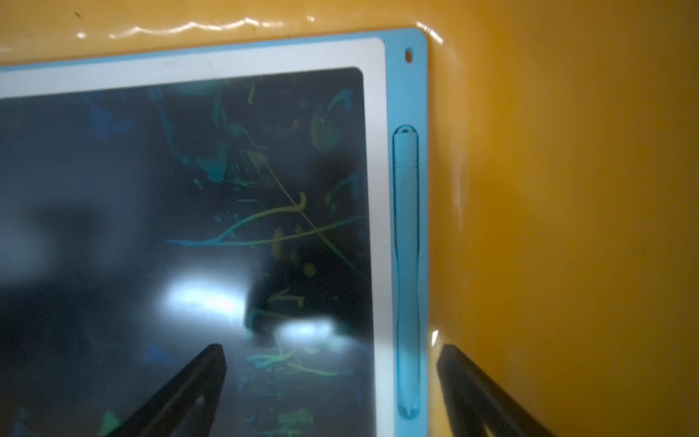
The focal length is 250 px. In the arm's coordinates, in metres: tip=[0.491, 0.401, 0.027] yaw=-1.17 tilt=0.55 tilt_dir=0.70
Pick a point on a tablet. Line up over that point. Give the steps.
Tablet: at (214, 195)
Going straight down, the gripper lands at: (340, 351)
Gap right in the picture: about -0.049 m
Gap up in the picture: about 0.059 m
Picture right, in the arm's axes = (cos(yaw), sin(yaw)) = (cos(-1.17), sin(-1.17)) = (0.390, -0.921)
Picture up, in the arm's axes = (-sin(yaw), cos(yaw)) = (0.921, 0.390)
Move = gap right * picture right + gap up * picture up = -0.049 * (0.390, -0.921) + 0.059 * (0.921, 0.390) = (0.035, 0.068) m
Target = tip + move = (0.491, 0.401) + (0.035, 0.068) = (0.526, 0.469) m
Length of the move = sqrt(0.035^2 + 0.068^2) = 0.076 m
Lined up before the move (within 0.02 m)? 0.076 >= 0.02, so no
